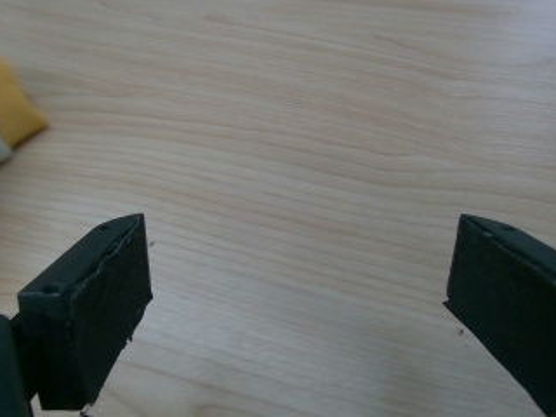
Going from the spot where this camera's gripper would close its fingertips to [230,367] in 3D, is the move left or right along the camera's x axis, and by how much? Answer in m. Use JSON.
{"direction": "left", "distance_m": 0.021}

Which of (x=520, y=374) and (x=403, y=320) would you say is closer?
(x=520, y=374)

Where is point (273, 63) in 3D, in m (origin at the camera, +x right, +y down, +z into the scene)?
(-0.003, -0.086, 0.224)

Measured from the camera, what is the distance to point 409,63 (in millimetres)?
218

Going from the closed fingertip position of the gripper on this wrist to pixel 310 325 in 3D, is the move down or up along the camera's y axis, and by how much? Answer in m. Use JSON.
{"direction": "down", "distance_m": 0.035}

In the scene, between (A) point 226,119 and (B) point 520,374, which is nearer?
(B) point 520,374

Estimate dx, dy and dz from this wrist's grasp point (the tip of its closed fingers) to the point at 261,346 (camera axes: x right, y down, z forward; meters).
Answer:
(-0.011, 0.041, 0.017)

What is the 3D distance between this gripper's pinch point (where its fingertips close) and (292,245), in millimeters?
40

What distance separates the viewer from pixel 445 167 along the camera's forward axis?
0.562 feet

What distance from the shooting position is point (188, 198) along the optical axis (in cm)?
16.8

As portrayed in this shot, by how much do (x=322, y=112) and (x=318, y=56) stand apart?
50 millimetres

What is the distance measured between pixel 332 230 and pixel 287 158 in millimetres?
44

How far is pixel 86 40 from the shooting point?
251 mm

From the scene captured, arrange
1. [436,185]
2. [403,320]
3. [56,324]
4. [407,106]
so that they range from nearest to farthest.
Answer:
1. [56,324]
2. [403,320]
3. [436,185]
4. [407,106]

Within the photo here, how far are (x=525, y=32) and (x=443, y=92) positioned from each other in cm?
8.1

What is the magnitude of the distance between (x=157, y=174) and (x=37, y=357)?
12.4 centimetres

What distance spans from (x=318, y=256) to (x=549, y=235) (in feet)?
0.296

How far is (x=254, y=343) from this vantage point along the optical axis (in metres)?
0.130

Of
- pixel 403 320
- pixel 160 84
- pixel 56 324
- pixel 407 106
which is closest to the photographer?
pixel 56 324

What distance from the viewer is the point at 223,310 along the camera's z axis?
0.137 metres

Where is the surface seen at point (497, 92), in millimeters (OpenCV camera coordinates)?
(114, -60, 199)

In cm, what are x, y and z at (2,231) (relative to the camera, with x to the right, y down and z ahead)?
(-12.2, 1.0, 16.2)

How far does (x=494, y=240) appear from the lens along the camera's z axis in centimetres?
8.0

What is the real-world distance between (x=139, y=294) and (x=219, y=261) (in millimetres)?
62

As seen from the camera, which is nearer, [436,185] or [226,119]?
[436,185]

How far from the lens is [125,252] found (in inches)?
3.16

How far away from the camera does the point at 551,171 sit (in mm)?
168
